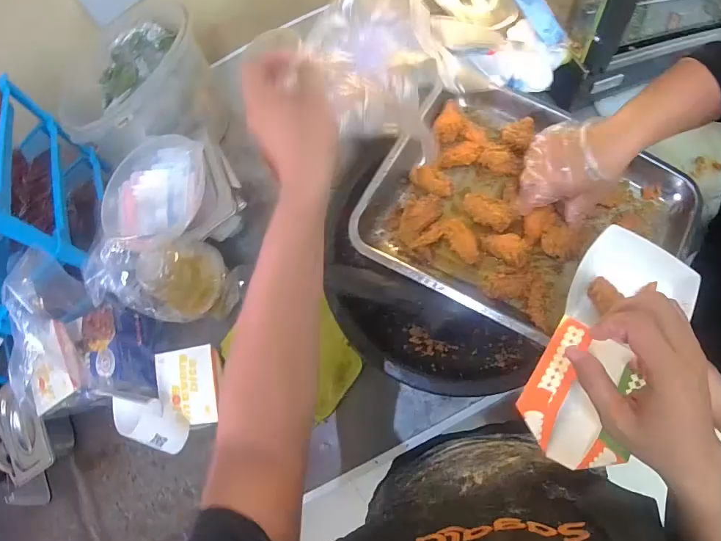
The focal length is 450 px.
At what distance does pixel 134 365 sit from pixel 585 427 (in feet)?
2.00

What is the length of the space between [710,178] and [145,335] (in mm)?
956

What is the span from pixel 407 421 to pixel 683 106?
531 mm

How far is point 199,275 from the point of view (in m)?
0.54

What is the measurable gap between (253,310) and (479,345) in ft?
1.00

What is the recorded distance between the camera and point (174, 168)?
0.62m

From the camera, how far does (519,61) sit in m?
0.55

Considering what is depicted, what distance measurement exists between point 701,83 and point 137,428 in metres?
0.83

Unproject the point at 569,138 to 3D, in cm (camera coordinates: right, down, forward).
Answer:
(22.0, -14.8, 43.8)

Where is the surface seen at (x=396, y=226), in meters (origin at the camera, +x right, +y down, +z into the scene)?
(0.046, -0.057, 0.582)

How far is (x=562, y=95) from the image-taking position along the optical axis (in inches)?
24.54

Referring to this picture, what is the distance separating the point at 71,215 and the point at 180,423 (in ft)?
1.69

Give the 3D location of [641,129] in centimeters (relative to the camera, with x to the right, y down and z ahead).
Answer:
(28.9, -15.8, 39.6)

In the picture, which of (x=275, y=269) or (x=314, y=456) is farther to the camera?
(x=314, y=456)

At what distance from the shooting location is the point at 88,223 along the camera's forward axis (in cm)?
76.9

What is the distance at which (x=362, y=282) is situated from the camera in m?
0.54

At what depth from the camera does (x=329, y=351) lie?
0.59 m

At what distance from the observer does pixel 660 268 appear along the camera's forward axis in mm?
395

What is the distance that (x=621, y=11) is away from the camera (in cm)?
42.8
